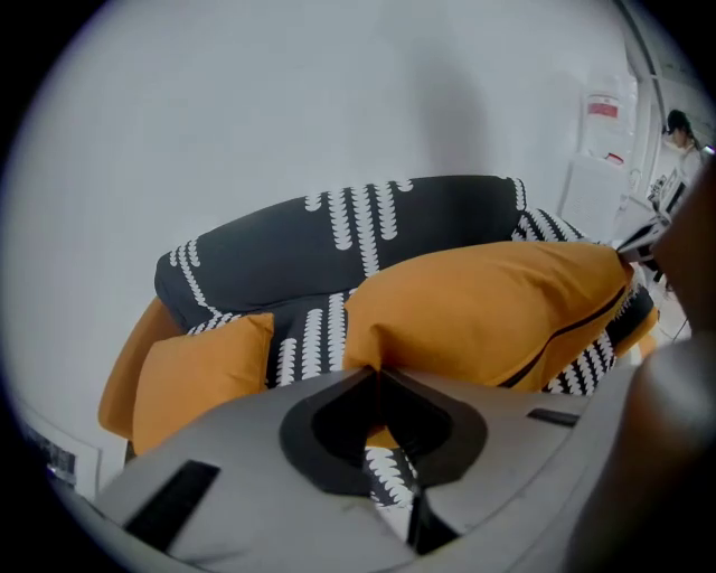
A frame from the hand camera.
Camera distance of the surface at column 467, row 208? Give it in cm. 45.5 centimetres
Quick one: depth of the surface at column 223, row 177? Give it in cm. 35.3 centimetres
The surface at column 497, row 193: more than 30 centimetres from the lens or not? yes
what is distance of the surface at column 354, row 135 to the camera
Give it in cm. 36.0 centimetres
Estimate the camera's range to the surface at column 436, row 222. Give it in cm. 46.4 centimetres
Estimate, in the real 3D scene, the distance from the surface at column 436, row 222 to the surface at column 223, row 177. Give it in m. 0.647 metres
